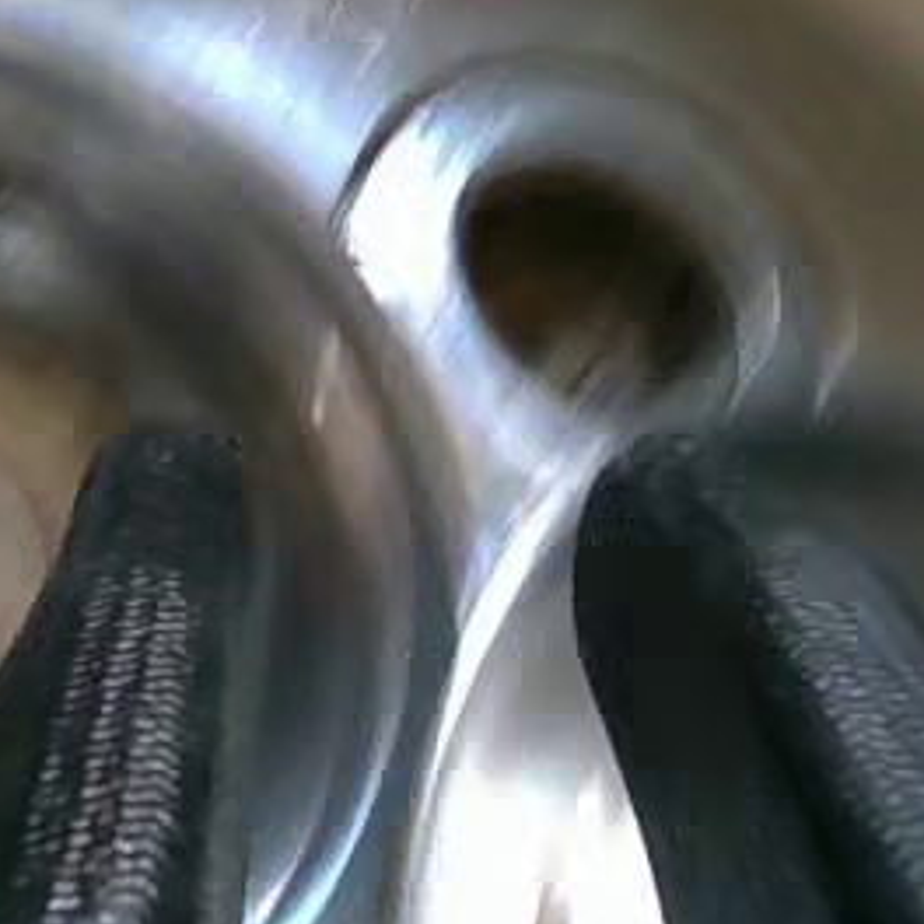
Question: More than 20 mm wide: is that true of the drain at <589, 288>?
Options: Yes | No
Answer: Yes

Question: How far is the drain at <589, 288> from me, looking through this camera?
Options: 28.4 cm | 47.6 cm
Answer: 28.4 cm

